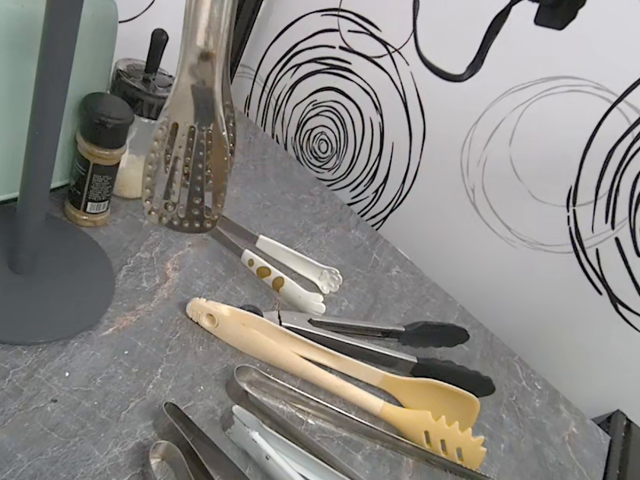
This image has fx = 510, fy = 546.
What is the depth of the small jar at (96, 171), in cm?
42.2
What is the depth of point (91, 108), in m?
0.40
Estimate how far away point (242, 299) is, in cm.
48.3
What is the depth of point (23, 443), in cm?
30.5
